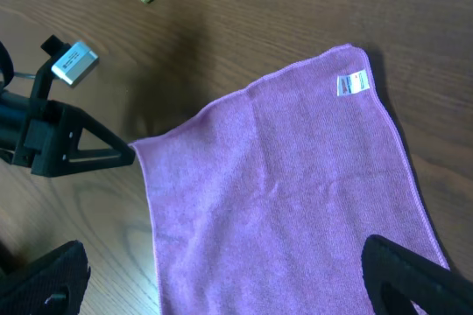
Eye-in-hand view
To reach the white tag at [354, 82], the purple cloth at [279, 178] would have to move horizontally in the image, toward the right.
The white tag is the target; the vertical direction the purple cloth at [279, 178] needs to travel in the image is up.
